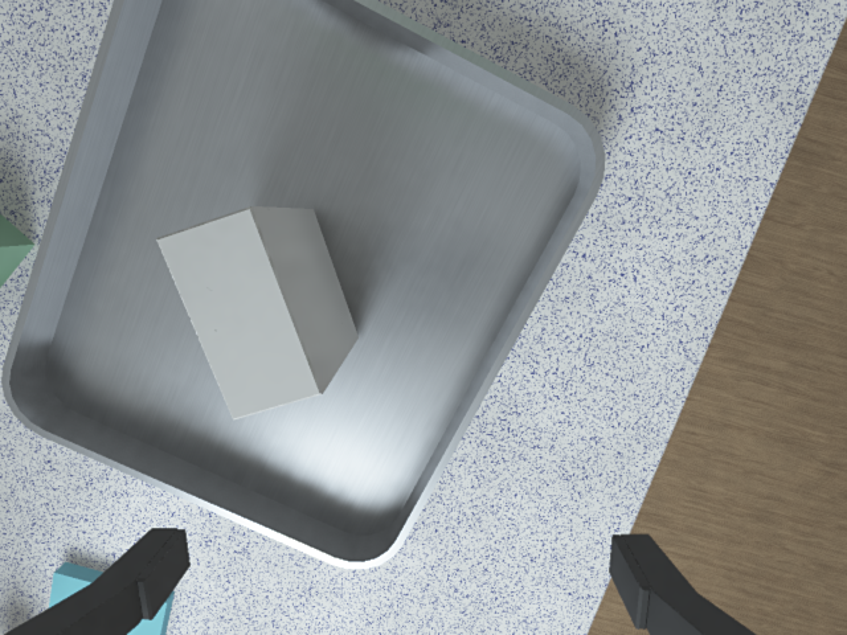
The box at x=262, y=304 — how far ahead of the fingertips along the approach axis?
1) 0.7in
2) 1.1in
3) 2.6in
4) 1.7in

3

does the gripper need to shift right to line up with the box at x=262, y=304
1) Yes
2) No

2

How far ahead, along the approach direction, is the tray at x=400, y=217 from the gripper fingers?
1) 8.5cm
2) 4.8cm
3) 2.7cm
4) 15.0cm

4

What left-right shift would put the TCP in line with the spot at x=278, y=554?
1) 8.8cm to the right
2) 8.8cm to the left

2

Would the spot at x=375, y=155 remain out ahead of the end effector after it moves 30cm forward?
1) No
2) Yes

1

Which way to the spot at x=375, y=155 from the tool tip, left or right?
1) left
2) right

1

